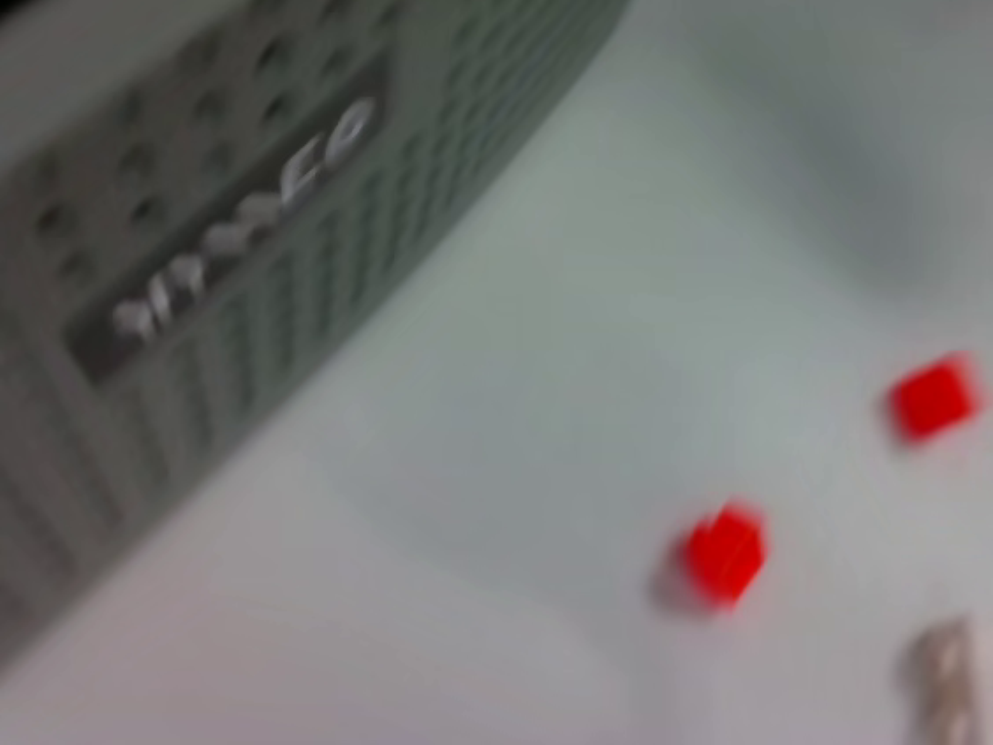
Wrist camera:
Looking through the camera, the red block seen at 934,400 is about 10.8 in away.
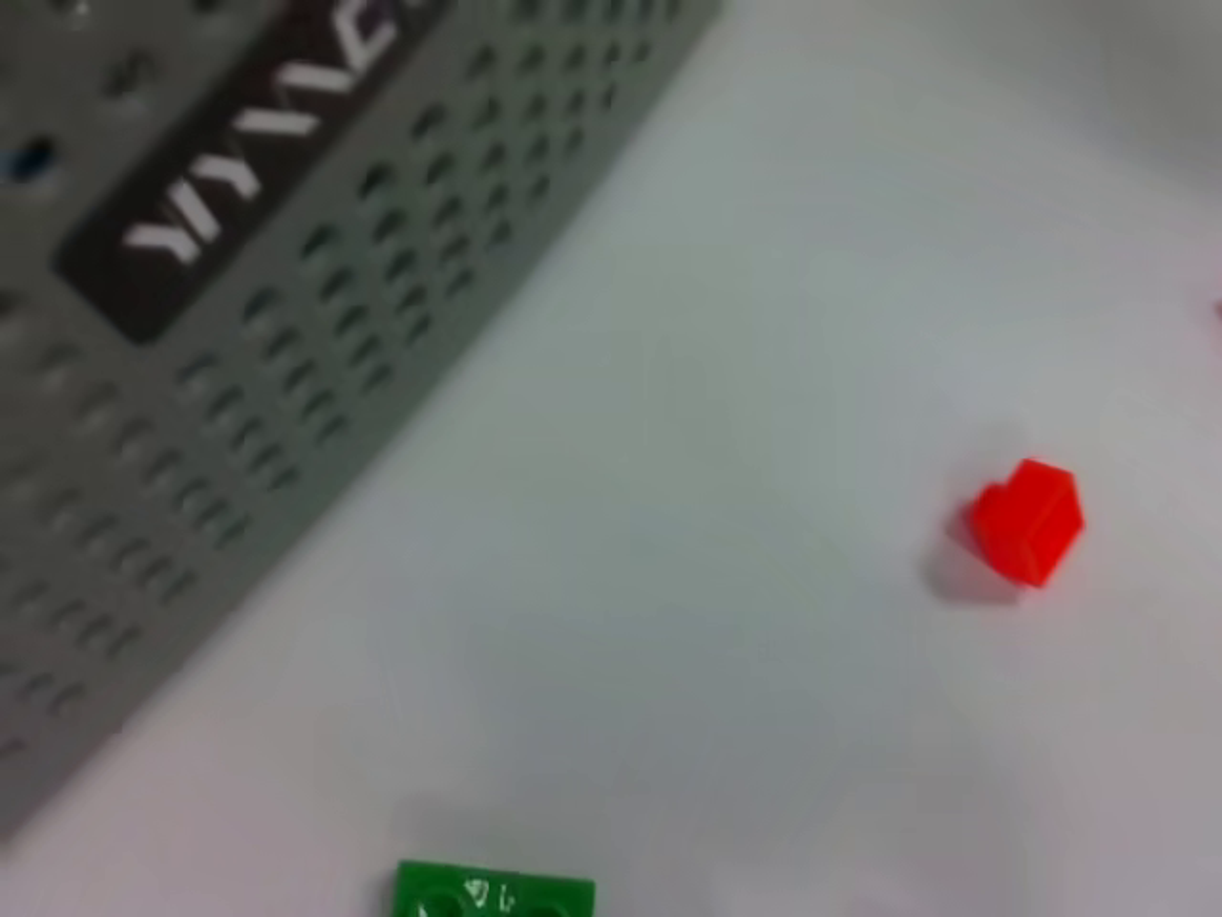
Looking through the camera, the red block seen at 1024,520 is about 7.9 in away.
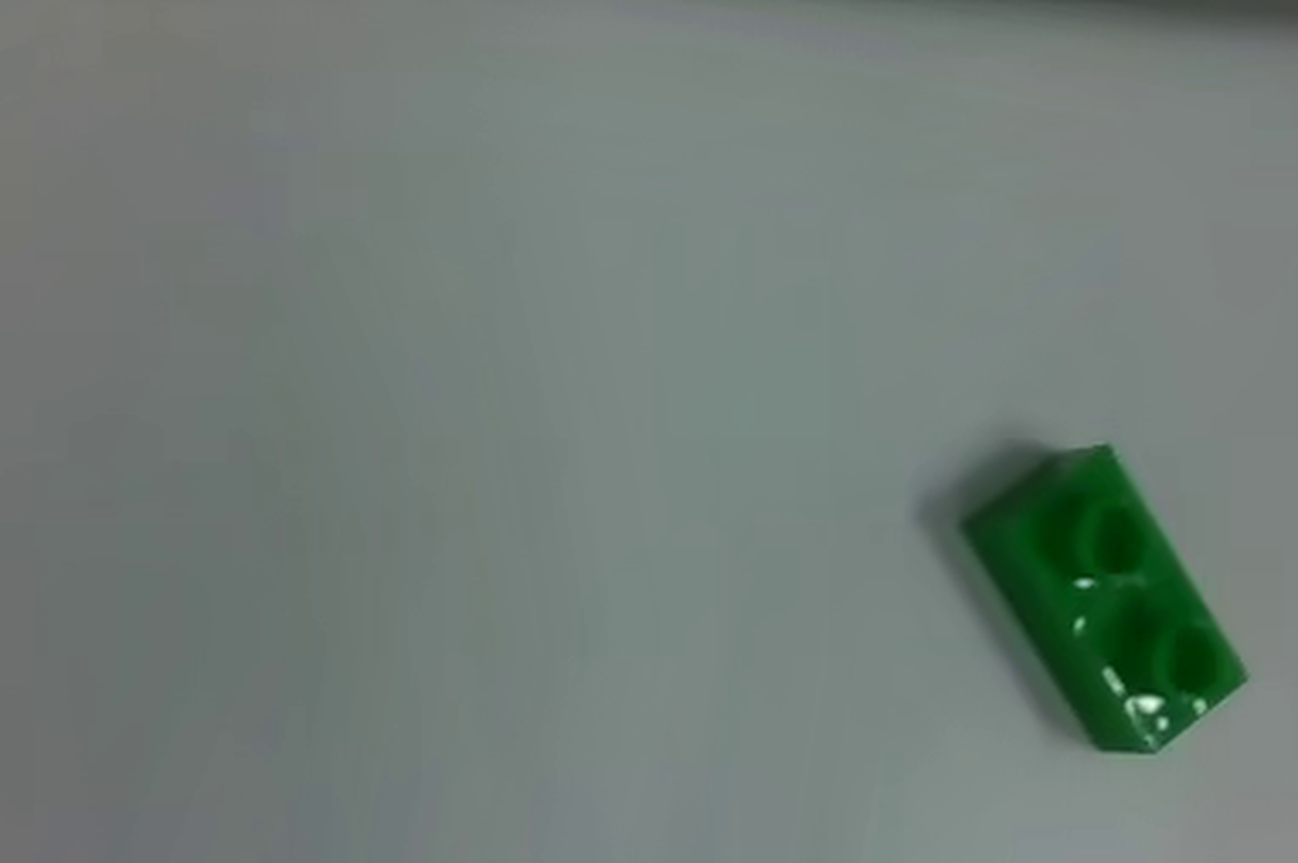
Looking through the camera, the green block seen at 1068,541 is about 8.7 in away.
